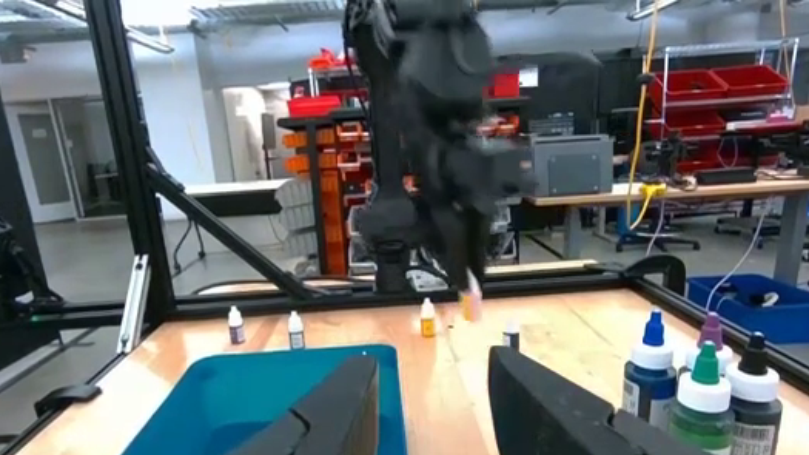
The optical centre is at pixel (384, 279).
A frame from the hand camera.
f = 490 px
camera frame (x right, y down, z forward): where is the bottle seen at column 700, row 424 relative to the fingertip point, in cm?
[17.7, 6.9, 18.4]

